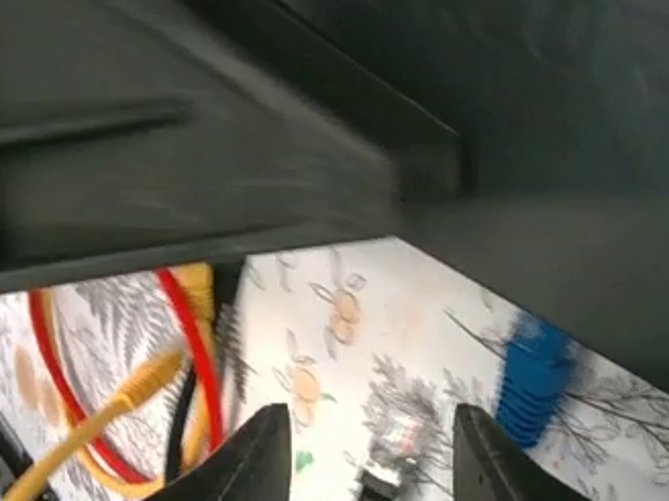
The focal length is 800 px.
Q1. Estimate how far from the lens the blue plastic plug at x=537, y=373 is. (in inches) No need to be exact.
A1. roughly 6 inches

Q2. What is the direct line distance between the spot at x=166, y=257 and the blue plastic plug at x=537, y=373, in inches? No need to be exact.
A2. roughly 3 inches

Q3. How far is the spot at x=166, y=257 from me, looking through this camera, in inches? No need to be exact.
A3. roughly 5 inches

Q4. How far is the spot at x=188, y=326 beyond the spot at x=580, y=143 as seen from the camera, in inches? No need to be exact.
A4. roughly 5 inches

